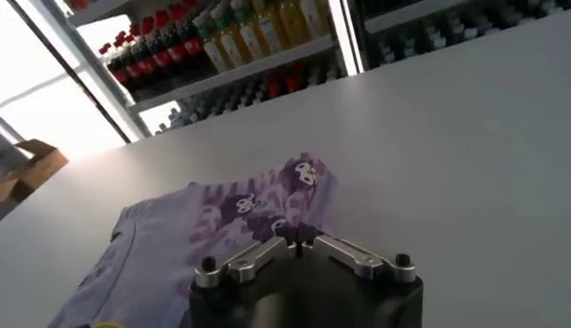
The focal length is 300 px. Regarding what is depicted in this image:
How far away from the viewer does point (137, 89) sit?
1.197m

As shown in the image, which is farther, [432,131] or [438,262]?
[432,131]

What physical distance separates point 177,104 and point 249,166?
4.385 feet

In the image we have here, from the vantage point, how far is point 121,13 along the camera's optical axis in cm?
132.6

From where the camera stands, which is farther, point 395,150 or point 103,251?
point 103,251

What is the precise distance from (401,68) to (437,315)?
35.3cm

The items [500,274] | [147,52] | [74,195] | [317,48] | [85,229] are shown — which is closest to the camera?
[500,274]

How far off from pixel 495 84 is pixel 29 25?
1.321 metres

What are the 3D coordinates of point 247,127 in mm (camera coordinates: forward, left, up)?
(482, 67, 64)

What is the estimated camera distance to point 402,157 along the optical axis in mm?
298

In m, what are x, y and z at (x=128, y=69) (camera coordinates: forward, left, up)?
(1.133, 0.620, 0.376)

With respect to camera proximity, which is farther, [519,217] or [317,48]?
[317,48]

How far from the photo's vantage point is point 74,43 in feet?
5.908

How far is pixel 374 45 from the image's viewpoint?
1.070 metres

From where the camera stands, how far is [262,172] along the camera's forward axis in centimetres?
37.4

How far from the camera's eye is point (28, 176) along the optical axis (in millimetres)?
2238

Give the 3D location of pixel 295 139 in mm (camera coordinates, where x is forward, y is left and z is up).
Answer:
(399, -9, 38)

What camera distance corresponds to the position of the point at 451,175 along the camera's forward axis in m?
0.260

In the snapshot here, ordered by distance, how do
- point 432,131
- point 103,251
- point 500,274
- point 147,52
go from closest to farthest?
point 500,274 < point 432,131 < point 103,251 < point 147,52

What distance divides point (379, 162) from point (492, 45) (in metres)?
0.247

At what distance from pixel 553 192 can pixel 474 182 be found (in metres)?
0.050

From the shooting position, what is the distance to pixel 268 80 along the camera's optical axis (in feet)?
3.736

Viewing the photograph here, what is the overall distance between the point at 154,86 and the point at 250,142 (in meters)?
0.917
